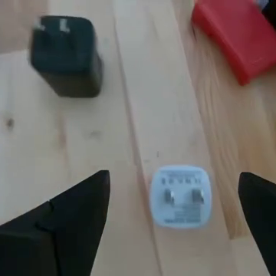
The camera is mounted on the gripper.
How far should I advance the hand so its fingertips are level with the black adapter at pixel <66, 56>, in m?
0.037 m
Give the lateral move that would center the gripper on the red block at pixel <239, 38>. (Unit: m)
0.044 m right
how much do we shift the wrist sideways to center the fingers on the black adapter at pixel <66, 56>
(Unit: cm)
5.4 cm left
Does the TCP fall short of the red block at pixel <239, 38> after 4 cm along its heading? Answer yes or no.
Yes
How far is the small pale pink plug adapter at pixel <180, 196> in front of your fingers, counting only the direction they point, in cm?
0.6 cm
